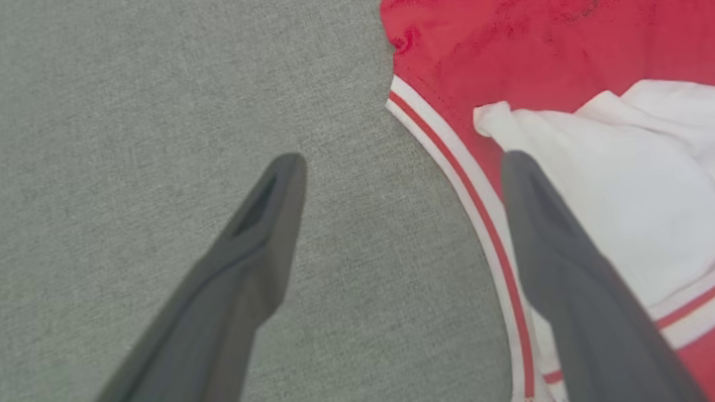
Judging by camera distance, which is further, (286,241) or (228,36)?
(228,36)

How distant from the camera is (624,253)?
0.584 feet

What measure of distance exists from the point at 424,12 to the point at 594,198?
4.85 inches

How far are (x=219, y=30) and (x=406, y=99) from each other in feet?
0.37

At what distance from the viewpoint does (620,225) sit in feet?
0.59

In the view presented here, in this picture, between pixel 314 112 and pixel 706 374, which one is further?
pixel 314 112

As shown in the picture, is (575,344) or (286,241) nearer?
(575,344)

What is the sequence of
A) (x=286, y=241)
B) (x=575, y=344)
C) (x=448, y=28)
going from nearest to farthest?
1. (x=575, y=344)
2. (x=286, y=241)
3. (x=448, y=28)

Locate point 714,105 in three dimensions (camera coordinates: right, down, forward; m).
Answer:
(0.152, -0.039, 0.188)

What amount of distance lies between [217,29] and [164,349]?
22.9 centimetres

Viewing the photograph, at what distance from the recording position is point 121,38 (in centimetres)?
28.0

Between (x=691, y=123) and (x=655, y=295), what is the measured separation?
74 millimetres

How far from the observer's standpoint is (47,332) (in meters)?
0.25

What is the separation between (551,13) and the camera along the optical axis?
224mm

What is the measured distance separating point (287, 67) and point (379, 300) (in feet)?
0.40

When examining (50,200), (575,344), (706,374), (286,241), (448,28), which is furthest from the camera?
(50,200)

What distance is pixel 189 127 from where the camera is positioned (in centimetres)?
25.4

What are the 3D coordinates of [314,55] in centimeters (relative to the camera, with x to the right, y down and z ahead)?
(-2.2, -7.4, 24.9)

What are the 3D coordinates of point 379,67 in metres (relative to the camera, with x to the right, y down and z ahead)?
(0.011, -0.066, 0.240)

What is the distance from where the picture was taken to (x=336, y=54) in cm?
24.6

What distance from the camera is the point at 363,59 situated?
242 mm

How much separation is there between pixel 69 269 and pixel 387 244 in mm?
149

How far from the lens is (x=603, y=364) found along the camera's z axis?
0.214ft
